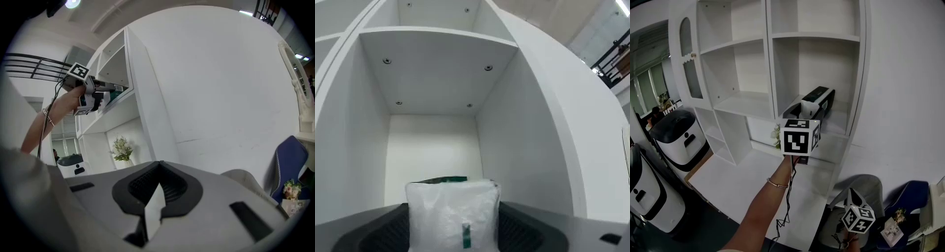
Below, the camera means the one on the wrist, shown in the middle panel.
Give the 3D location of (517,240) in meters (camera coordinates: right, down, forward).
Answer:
(0.028, 0.064, 0.060)

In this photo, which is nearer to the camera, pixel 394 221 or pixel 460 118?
pixel 394 221

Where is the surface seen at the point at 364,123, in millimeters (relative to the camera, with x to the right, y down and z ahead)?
(-174, -9, 177)

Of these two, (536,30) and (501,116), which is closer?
(501,116)

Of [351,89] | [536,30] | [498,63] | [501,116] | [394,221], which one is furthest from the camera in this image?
[536,30]

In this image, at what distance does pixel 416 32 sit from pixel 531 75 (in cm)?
17.8

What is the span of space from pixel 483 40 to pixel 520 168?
0.211 m

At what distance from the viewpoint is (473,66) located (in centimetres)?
24.4

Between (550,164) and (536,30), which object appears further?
(536,30)

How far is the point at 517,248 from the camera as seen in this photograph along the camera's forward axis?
0.059 m

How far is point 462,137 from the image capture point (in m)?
0.376

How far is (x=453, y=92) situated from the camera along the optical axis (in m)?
0.304

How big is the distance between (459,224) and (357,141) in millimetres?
187

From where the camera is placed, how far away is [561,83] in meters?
0.709

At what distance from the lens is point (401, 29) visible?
156mm

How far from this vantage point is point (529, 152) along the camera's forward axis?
19.5 centimetres

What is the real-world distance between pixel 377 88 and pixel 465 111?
232mm

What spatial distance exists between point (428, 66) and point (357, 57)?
118mm

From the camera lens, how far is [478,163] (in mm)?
358

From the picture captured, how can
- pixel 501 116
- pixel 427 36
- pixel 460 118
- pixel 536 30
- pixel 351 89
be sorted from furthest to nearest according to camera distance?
pixel 536 30 → pixel 460 118 → pixel 501 116 → pixel 427 36 → pixel 351 89

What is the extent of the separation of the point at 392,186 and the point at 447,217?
276mm

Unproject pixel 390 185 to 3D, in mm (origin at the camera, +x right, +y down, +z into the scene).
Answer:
(-195, 142, 263)

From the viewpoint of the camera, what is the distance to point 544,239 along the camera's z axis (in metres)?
0.043
